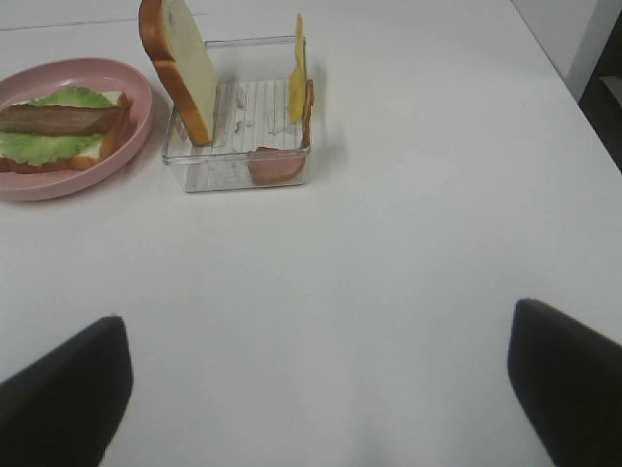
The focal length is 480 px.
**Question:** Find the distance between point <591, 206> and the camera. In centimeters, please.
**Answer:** ~42.0 centimeters

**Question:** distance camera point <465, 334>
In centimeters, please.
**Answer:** ~35.2 centimeters

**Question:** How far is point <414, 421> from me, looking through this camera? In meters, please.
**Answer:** ~0.315 meters

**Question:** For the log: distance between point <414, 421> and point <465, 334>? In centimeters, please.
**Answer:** ~7.4 centimeters

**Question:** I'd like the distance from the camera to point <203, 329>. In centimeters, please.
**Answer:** ~36.7 centimeters

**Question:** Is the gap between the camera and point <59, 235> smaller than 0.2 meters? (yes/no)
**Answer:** no

